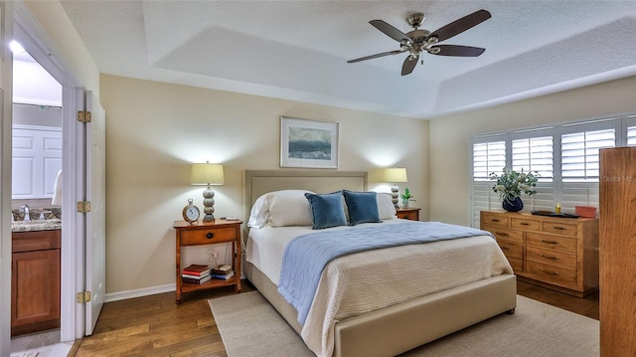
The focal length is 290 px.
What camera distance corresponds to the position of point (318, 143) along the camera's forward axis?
14.2 ft

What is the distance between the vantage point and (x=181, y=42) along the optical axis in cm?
279

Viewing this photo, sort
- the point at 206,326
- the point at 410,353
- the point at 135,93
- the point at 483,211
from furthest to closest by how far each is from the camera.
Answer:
1. the point at 483,211
2. the point at 135,93
3. the point at 206,326
4. the point at 410,353

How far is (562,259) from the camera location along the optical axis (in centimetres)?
330

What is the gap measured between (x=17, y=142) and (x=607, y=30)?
5792mm

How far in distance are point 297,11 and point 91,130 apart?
1983 mm

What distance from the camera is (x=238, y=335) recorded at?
2389mm

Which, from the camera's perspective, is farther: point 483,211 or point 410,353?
point 483,211

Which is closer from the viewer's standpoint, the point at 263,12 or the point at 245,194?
the point at 263,12

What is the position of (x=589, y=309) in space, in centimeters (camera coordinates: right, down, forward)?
(268, 129, 286)

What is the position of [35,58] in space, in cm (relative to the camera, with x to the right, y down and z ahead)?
(-172, -73, 176)

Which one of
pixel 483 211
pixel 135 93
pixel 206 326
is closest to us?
pixel 206 326

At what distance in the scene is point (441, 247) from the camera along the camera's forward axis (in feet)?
7.92

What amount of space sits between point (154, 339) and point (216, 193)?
1.69 meters

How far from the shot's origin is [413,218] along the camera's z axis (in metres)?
4.73

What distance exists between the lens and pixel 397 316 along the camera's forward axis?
1989mm

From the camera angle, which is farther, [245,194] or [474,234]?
[245,194]

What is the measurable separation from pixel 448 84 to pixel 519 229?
7.42 feet

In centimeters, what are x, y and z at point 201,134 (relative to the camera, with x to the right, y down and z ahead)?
(-142, -53, 354)

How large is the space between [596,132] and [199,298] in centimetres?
492

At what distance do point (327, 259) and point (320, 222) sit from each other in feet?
3.82

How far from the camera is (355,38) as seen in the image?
2990 mm

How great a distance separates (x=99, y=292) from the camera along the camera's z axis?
2693 mm
